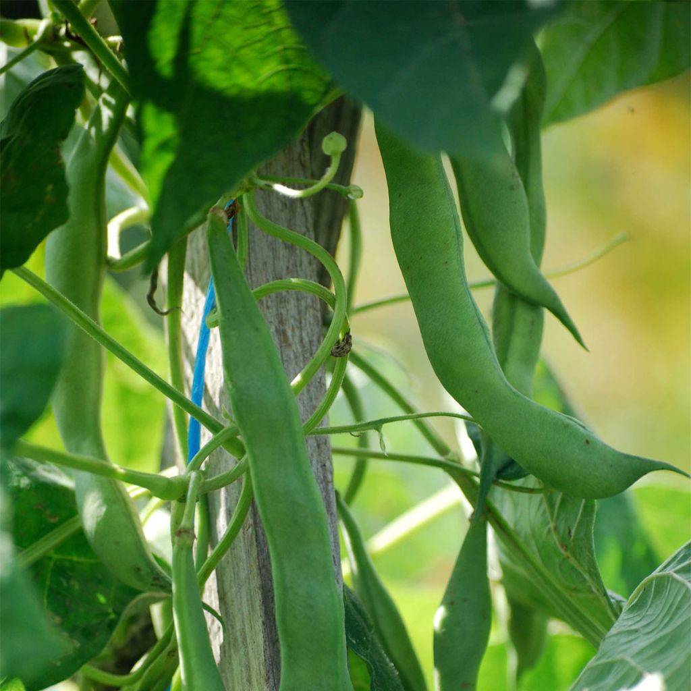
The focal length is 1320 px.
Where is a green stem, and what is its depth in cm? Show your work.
Position in the image: (123, 353)
Endpoints: (13, 268), (243, 451)
Apparent span = sqrt((243 - 13)^2 + (451 - 268)^2) = 294 px
Real span: about 7.2 cm
Distance from the camera = focal length * real span / apparent span = 1320 * 7.2 / 294 = 32.3 cm
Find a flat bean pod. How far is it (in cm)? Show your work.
Position in the image: (87, 354)
Endpoints: (111, 85), (125, 582)
Apparent span = sqrt((125 - 111)^2 + (582 - 85)^2) = 497 px
Real span: about 13.6 cm
Distance from the camera = focal length * real span / apparent span = 1320 * 13.6 / 497 = 36.1 cm
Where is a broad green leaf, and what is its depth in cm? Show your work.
Position in the image: (555, 543)
Endpoints: (538, 365), (590, 640)
Apparent span = sqrt((590 - 538)^2 + (640 - 365)^2) = 280 px
Real span: about 8.3 cm
Distance from the camera = focal length * real span / apparent span = 1320 * 8.3 / 280 = 39.1 cm
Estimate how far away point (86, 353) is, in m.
0.363
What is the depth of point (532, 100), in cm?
37.5
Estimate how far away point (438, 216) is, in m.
0.325
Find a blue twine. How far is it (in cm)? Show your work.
Position in the image: (202, 366)
Endpoints: (187, 461), (231, 200)
Apparent span = sqrt((231 - 187)^2 + (461 - 200)^2) = 265 px
Real span: about 7.1 cm
Distance from the camera = focal length * real span / apparent span = 1320 * 7.1 / 265 = 35.4 cm
